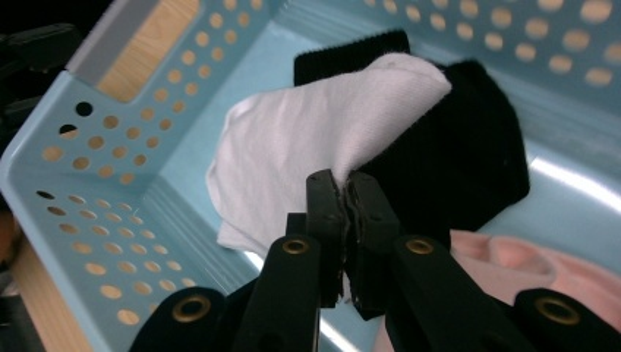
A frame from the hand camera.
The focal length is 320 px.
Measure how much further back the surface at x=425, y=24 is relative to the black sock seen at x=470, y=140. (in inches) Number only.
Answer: 1.1
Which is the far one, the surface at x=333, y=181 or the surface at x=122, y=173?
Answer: surface at x=122, y=173
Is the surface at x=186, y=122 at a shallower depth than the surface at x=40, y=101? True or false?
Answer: false
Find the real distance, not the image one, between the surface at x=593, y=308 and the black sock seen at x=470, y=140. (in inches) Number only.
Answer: 3.1
